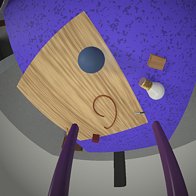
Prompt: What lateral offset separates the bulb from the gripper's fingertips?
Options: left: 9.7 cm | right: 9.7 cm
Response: right: 9.7 cm

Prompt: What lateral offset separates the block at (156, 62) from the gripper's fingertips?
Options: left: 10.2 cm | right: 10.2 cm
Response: right: 10.2 cm

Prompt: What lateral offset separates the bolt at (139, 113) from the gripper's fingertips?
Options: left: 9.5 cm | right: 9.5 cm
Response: right: 9.5 cm

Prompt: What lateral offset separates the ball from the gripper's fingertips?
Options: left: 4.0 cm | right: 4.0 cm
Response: left: 4.0 cm

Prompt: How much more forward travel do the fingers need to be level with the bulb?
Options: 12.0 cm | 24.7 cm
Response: 12.0 cm

